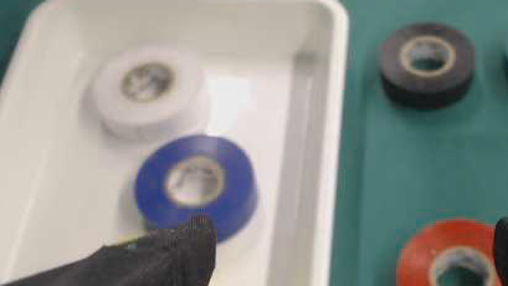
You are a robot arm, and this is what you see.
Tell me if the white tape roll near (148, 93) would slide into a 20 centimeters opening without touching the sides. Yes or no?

Yes.

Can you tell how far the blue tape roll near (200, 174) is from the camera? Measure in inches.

Approximately 20.2 inches.

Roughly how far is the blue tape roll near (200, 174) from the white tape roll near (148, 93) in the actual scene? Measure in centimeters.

Approximately 7.7 centimeters.

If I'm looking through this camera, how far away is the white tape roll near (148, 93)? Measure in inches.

Approximately 21.4 inches.

